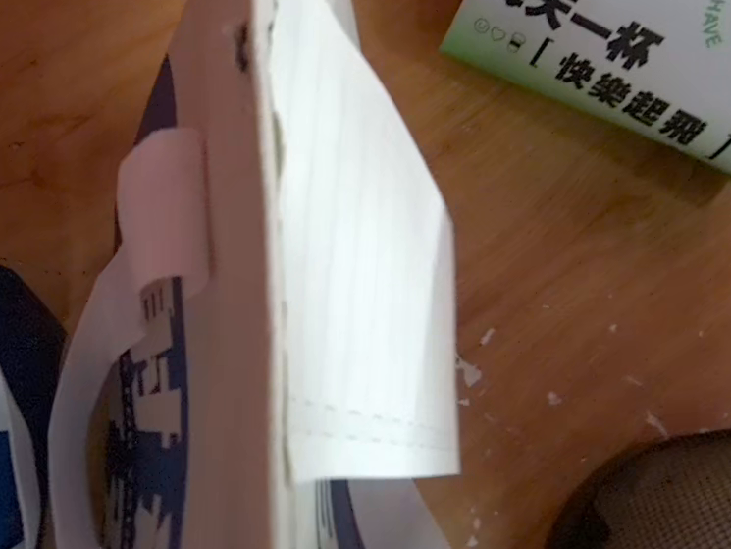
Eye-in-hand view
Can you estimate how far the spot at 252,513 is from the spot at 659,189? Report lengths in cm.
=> 38.1 cm or so.
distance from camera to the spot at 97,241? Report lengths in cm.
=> 32.4 cm or so.
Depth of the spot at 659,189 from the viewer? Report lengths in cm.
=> Around 40.6 cm.
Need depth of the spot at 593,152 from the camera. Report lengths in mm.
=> The spot at 593,152 sits about 401 mm away.
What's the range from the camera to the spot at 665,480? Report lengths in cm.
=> Roughly 31.5 cm.
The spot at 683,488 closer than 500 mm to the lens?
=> Yes.
